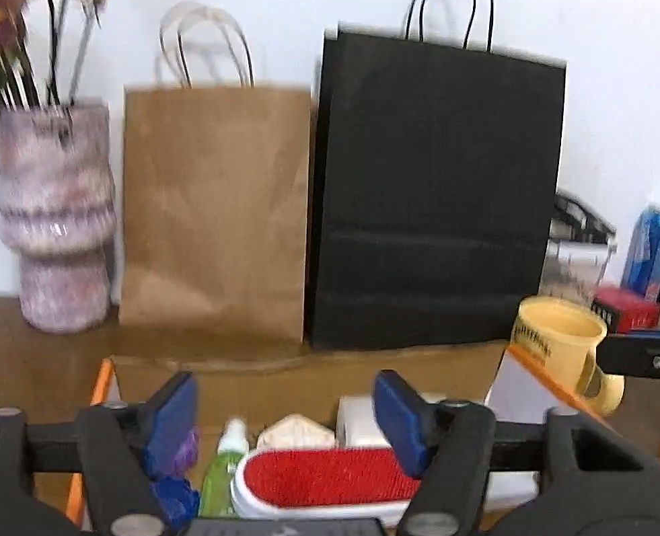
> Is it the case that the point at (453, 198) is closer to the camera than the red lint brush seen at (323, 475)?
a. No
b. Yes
a.
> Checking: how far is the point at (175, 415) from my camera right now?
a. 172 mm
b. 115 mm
b.
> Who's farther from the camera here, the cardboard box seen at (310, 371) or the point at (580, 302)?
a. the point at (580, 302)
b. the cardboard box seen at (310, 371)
a.
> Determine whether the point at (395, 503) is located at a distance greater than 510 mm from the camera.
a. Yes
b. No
b.
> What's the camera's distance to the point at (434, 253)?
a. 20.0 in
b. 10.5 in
a.
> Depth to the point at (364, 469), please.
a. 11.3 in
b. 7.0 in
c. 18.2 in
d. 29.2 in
a.
